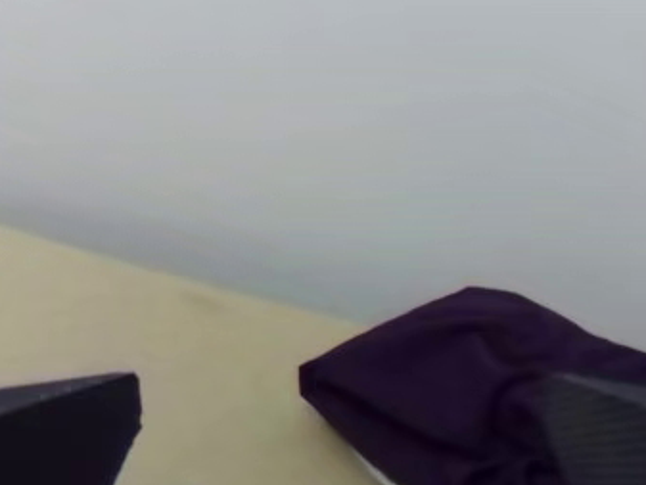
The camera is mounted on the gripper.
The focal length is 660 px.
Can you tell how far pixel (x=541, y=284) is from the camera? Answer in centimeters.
About 64.7 cm.
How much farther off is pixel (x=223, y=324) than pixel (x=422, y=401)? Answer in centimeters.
About 15.9 cm.
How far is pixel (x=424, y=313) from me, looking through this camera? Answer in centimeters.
About 41.0 cm.
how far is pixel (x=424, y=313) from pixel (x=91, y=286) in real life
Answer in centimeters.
About 25.1 cm.
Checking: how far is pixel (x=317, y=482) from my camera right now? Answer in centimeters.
About 33.1 cm.
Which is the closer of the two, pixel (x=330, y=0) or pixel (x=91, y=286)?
Pixel (x=91, y=286).
